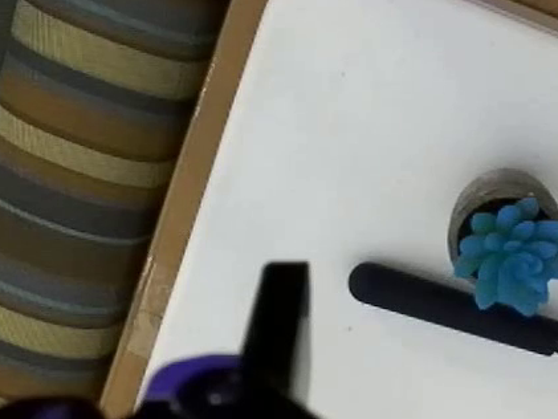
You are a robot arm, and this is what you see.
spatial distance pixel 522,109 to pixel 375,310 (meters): 0.152
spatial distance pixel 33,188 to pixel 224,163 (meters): 0.150
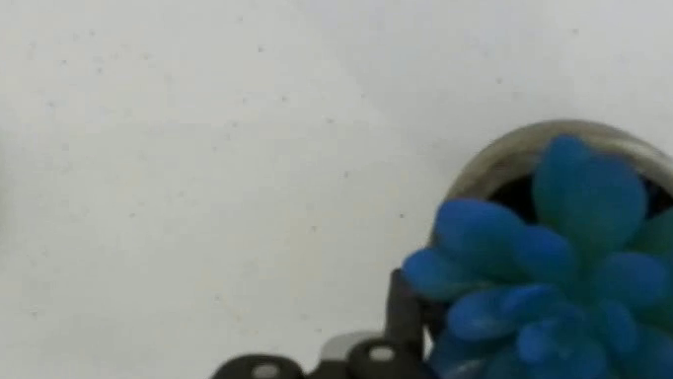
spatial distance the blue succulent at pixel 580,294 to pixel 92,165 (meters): 0.159
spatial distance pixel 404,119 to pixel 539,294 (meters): 0.088
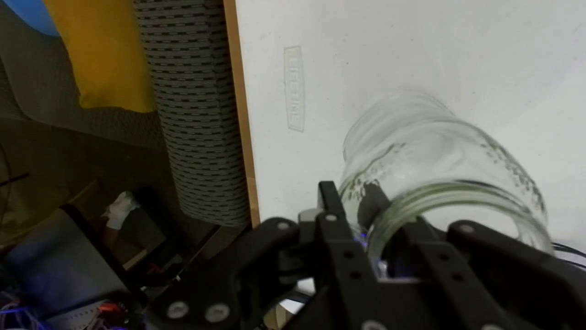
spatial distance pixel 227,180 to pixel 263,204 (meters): 0.125
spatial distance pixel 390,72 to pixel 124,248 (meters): 1.936
